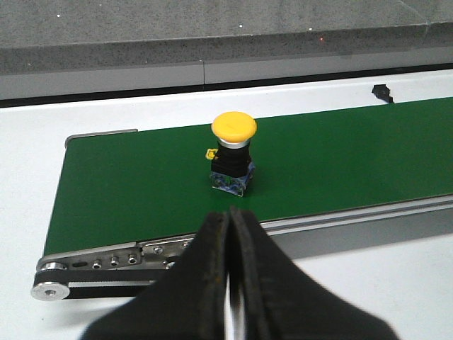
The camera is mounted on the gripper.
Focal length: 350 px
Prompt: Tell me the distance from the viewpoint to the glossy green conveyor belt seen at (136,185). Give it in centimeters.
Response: 34.0

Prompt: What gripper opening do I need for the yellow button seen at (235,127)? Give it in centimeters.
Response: 3.7

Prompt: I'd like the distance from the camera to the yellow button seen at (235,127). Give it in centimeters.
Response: 28.6

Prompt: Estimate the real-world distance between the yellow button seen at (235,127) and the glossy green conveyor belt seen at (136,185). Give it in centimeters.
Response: 12.2

